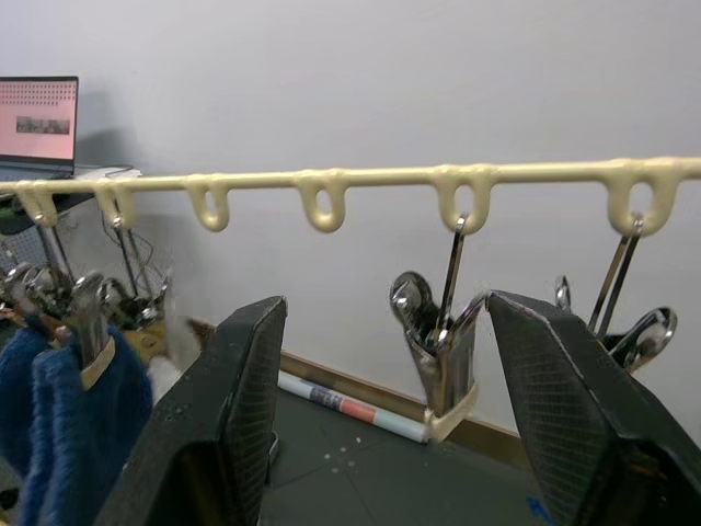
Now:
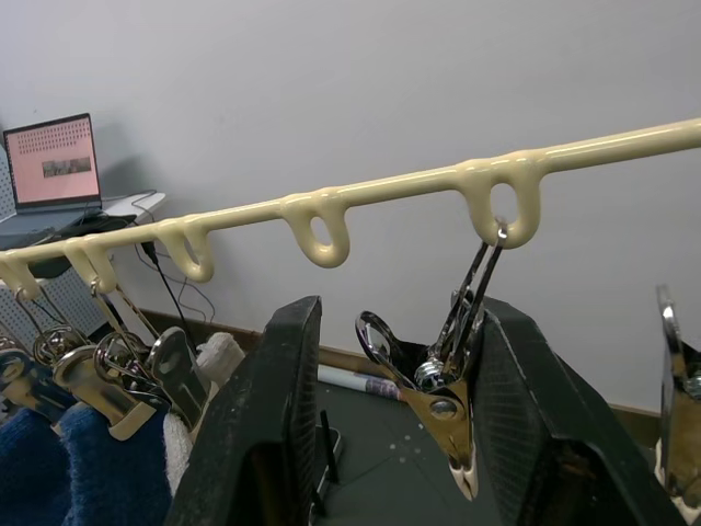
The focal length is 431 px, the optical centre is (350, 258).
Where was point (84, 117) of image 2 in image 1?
[72, 80]
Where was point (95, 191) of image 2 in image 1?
[69, 155]
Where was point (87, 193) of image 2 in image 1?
[60, 156]
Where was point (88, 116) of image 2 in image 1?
[76, 80]
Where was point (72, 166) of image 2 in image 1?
[50, 126]
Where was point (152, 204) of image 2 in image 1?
[127, 179]
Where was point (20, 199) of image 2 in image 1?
out of view
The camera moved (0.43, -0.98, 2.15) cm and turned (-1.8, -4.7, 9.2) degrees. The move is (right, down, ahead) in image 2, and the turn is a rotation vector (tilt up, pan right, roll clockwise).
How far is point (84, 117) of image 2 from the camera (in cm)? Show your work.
Same point in image 1: (72, 80)
Lens distortion: small
Without the rotation = (72, 80) rotated by (1.8, 4.7, -9.2) degrees = (92, 116)
Parallax in x = 92 - 84 = 8 px, too small to triangulate
Depth ≈ 100.2 cm
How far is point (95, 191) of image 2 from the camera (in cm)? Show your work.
Same point in image 1: (69, 155)
Lens distortion: small
Without the rotation = (69, 155) rotated by (1.8, 4.7, -9.2) degrees = (102, 188)
Parallax in x = 102 - 95 = 7 px, too small to triangulate
Depth ≈ 101.2 cm
